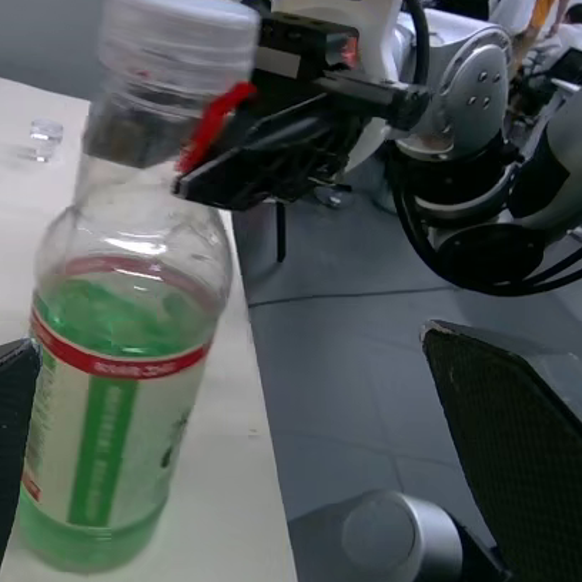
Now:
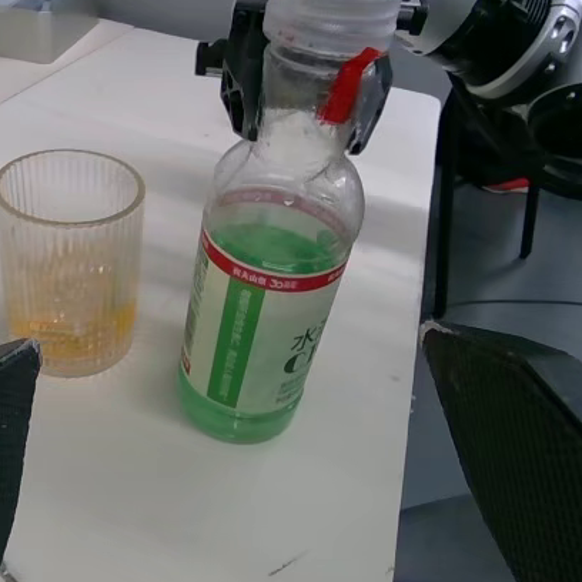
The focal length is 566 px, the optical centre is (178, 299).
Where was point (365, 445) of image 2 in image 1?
[244, 519]
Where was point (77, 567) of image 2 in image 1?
out of view
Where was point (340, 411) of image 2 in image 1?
[209, 485]
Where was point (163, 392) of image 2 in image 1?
hidden
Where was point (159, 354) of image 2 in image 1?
out of view
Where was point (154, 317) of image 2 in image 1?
out of view
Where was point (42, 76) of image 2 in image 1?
out of view
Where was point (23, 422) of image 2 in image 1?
on the gripper
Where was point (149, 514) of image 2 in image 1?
out of view
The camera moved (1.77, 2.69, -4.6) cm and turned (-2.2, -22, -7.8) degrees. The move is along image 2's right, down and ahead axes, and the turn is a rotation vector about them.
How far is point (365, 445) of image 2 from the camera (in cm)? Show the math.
Same point in image 1: (244, 519)
Lens distortion: small
Without the rotation = (244, 519) rotated by (2.2, 22, 7.8) degrees = (449, 542)
Parallax in y = 542 - 445 = 97 px
Pixels from centre = 542 - 299 = 243 px
Depth = (focal length * move down - pixels from centre * move ahead) / parallax = (566 * 2.69 - 243 * (-4.6)) / 97 = (1522.54 - (-1117.8)) / 97 = 2640.34 / 97 = 27.2 cm
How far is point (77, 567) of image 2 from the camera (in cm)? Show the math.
Same point in image 1: out of view, so can't triangulate
Estimated depth ≈ 21.7 cm
